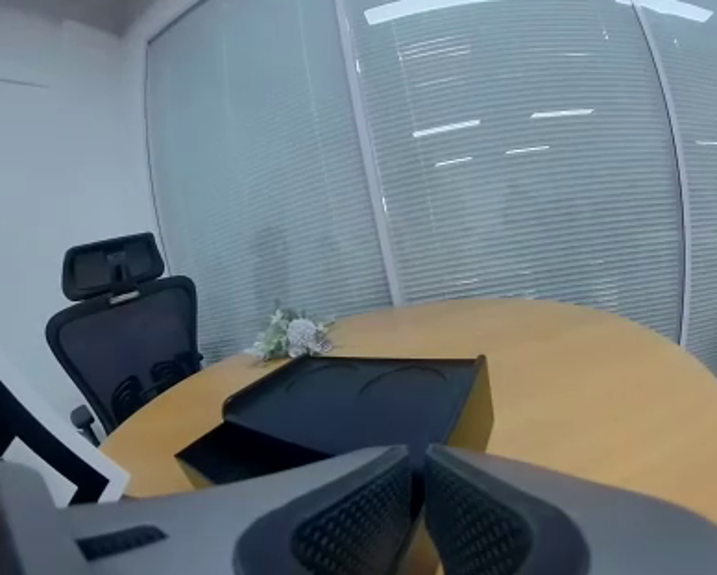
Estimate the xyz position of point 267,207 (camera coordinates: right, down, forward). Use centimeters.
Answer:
(-33.7, -28.9, 102.4)

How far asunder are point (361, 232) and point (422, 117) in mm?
413

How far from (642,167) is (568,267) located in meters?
0.43

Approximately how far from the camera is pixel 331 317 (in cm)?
101.8

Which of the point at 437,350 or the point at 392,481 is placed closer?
the point at 392,481

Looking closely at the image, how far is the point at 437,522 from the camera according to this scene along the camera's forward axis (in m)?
0.08

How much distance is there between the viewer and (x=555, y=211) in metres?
0.71

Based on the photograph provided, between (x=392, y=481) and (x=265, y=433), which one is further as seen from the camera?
(x=265, y=433)

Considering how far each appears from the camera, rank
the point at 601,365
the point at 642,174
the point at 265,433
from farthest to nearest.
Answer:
the point at 642,174, the point at 601,365, the point at 265,433

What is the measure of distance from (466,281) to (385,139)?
0.52 m

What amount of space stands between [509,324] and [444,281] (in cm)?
38.9

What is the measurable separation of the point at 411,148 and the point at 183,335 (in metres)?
0.97

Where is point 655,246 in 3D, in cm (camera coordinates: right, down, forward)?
(94.6, -16.2, 60.1)

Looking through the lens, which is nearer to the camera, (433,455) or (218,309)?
(433,455)

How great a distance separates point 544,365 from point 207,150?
1.33m

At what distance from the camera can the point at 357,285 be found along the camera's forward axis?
965 millimetres

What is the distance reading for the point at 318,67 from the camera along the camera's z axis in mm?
874

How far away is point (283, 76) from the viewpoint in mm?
920

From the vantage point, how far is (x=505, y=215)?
76.4cm

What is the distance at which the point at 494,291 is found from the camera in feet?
2.67

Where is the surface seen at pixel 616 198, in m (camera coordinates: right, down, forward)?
(0.780, -0.303, 0.631)

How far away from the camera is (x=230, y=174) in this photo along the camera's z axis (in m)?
1.05

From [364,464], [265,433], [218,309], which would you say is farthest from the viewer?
[218,309]
